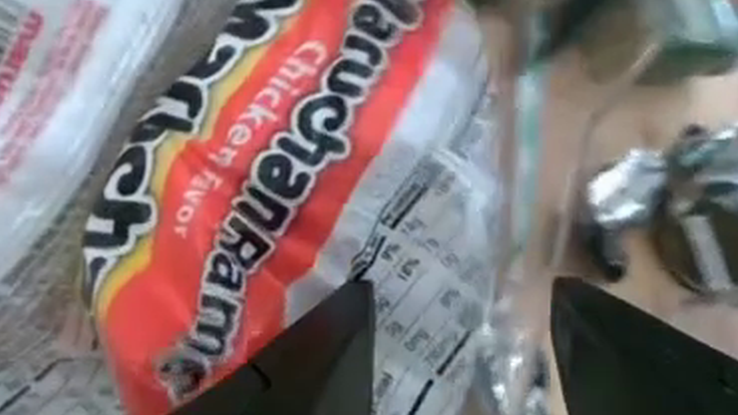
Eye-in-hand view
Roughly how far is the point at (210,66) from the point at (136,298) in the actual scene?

4 cm

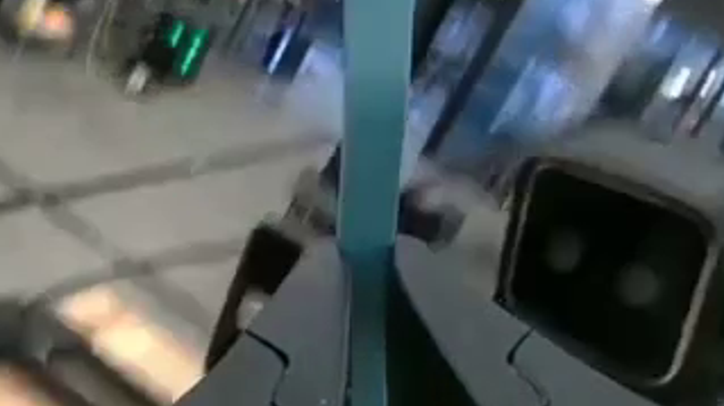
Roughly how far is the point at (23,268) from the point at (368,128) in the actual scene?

238 cm

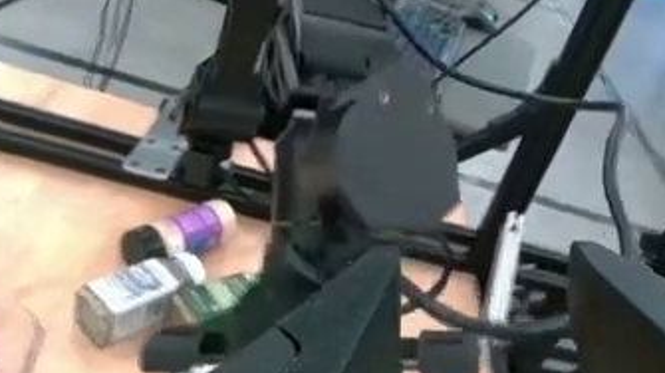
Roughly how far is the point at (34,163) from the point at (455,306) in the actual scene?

50 cm

